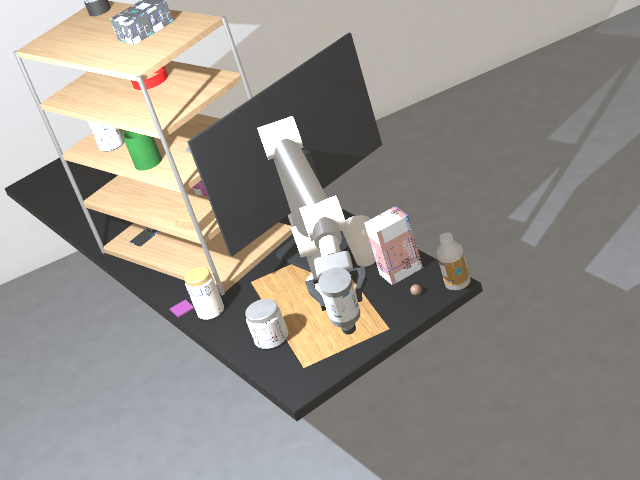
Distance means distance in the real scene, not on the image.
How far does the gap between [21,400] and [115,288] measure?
0.65 meters

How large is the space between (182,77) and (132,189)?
0.41 meters

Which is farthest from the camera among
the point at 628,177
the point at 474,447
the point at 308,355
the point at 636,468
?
the point at 628,177

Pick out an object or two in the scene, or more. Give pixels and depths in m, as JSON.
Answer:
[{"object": "box", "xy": [199, 212], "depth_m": 3.355}, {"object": "cup", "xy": [359, 240], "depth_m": 3.266}]

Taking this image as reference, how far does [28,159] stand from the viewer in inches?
207.65

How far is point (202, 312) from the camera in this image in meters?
3.30

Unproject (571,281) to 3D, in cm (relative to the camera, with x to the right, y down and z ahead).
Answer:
(86.1, 14.2, 448.5)

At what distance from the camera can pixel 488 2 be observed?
570.9cm

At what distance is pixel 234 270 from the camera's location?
343.7cm

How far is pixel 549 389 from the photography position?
4.08 metres

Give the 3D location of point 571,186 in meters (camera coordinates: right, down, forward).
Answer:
(0.951, -0.202, 4.951)

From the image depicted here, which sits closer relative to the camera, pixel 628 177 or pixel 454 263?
pixel 454 263

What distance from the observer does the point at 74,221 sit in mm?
3913

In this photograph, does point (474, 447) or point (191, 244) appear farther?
point (474, 447)

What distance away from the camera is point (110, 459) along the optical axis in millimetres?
4365

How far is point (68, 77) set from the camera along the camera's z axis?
16.996ft

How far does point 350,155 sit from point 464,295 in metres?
0.54

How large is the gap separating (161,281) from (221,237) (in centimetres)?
20.8
